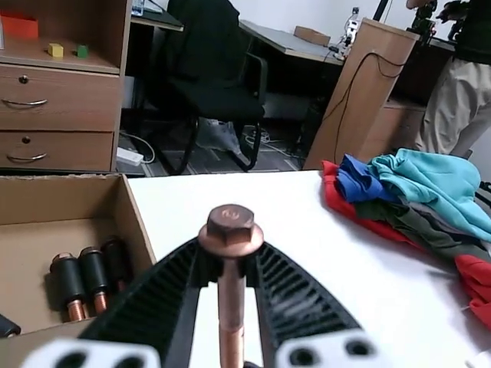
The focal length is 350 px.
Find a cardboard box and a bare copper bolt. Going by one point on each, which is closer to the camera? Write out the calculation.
Cardboard box: at (308, 34), depth ≈ 264.0 cm
Bare copper bolt: at (231, 235), depth ≈ 11.8 cm
Comparison: 11.8 < 264.0
Answer: bare copper bolt
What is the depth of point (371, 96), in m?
1.853
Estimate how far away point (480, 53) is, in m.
1.382
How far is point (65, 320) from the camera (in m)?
0.249
